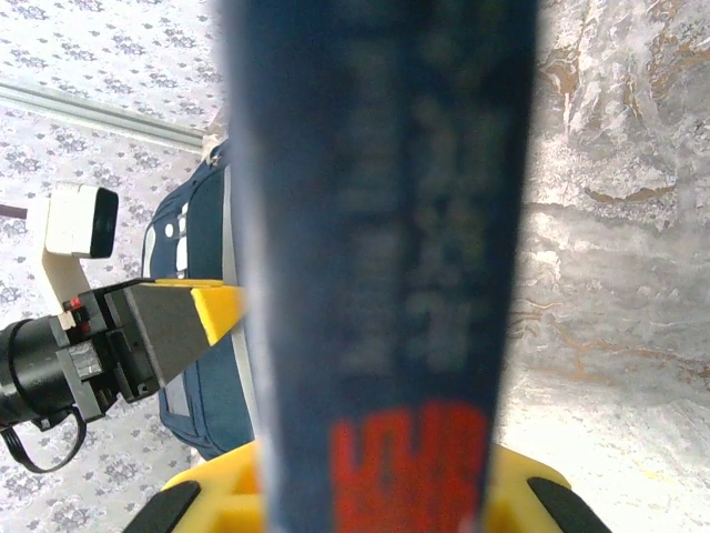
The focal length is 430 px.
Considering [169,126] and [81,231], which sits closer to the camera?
[81,231]

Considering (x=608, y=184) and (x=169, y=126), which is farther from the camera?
(x=169, y=126)

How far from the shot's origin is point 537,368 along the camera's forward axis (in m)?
0.233

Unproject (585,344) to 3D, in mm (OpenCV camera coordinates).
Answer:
(113, 39, 213)

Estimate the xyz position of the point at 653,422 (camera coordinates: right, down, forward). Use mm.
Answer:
(129, 68, 186)

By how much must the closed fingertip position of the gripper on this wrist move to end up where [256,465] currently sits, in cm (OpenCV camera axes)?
(-1.7, -0.4, -2.5)

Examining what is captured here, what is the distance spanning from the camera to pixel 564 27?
0.240 m

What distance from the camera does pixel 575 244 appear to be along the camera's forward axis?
0.223 m

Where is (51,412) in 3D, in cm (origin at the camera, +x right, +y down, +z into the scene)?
(-16.0, 7.7, 22.5)

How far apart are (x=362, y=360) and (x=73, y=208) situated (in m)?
0.233

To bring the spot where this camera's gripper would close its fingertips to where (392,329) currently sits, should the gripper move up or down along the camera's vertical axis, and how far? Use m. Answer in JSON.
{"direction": "up", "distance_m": 0.028}

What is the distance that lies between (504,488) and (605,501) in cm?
18.4

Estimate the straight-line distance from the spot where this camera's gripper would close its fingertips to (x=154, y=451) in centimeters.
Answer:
80.5

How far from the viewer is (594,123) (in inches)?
8.70

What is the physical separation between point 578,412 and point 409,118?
0.707 feet

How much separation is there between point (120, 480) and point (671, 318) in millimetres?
824

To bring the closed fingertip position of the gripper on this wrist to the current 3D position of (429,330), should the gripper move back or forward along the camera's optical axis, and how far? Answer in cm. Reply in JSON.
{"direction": "back", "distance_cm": 4.4}

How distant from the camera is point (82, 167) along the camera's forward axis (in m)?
0.798

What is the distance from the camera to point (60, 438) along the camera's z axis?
0.682 metres

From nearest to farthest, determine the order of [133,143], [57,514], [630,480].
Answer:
1. [630,480]
2. [57,514]
3. [133,143]

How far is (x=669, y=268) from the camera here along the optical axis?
187mm

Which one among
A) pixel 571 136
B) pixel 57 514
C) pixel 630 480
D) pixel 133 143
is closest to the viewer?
pixel 630 480

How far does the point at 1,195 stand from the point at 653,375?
912 millimetres

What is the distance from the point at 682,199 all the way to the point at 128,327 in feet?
0.885

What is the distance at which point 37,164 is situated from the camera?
0.756 meters

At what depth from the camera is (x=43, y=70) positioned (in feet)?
2.380

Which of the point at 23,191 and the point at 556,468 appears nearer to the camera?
the point at 556,468
